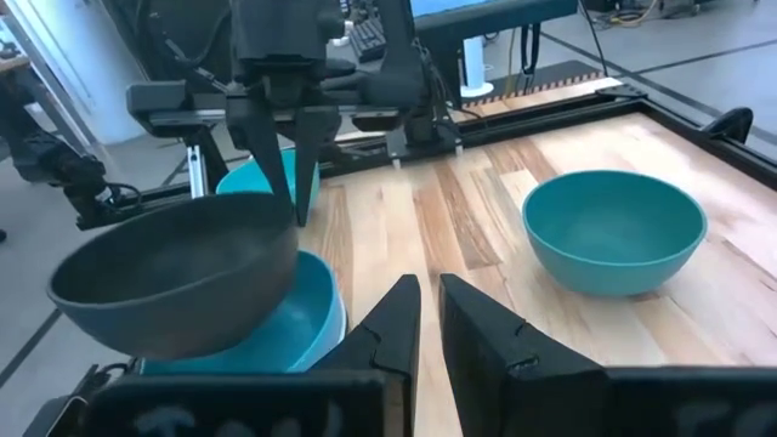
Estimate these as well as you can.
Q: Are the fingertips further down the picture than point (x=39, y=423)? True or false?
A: false
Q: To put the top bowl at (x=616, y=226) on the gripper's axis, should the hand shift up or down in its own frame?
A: down
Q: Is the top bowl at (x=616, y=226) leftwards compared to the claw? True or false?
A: false
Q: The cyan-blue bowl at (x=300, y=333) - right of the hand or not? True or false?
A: false
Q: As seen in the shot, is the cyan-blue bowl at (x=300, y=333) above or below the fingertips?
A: below
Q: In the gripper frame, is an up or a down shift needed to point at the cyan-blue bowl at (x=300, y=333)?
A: down
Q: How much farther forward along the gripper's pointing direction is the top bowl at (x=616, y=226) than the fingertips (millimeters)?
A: 295 millimeters
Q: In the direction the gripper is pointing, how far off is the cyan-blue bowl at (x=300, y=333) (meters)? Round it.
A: 0.19 meters
